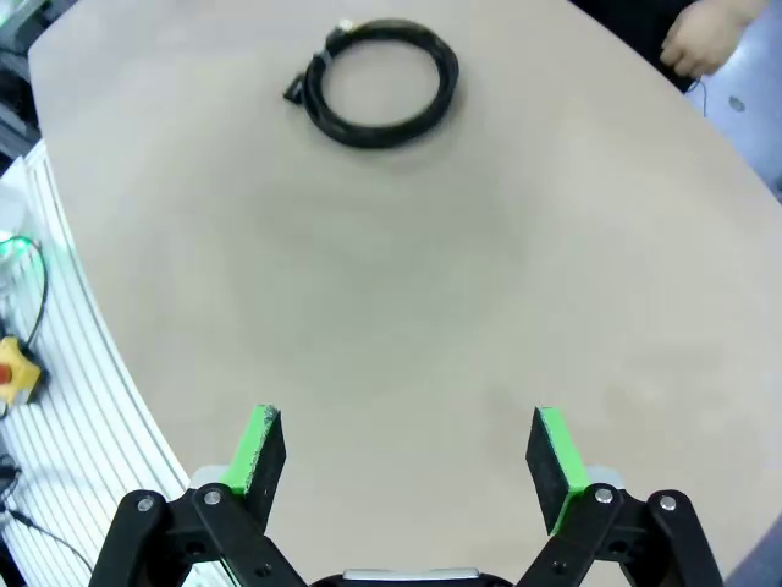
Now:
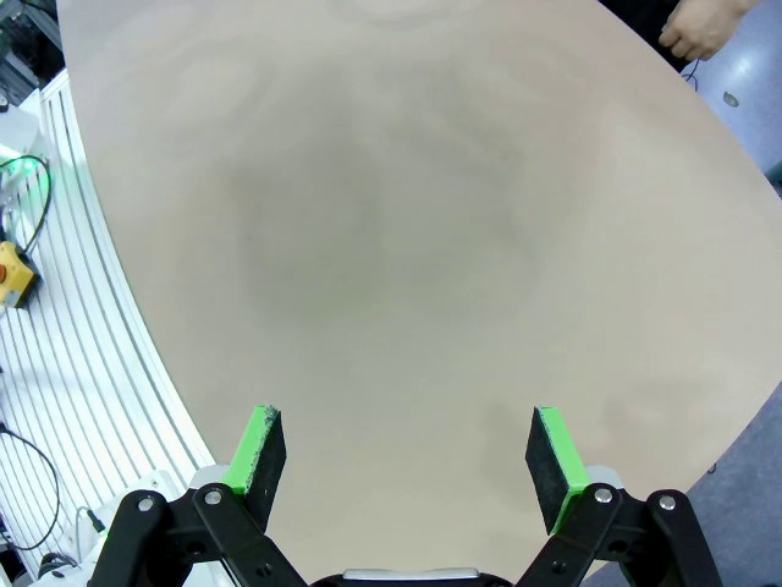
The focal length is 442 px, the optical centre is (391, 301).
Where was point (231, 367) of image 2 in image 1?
[273, 512]
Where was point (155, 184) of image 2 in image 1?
[161, 305]
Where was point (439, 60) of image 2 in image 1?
[467, 146]
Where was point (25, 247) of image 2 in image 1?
[27, 339]
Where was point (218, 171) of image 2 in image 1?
[230, 294]
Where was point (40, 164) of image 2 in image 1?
[32, 245]
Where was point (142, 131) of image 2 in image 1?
[137, 238]
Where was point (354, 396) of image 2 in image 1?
[405, 538]
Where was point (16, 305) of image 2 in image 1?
[27, 401]
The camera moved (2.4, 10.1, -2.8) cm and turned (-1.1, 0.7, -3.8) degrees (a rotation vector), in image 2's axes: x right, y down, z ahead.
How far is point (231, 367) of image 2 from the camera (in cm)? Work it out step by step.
Same point in image 1: (273, 512)
Lens distortion: too large to triangulate
Depth ≈ 34.6 cm
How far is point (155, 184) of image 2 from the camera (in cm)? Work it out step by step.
Same point in image 1: (161, 305)
Lens distortion: too large to triangulate
Depth ≈ 39.0 cm
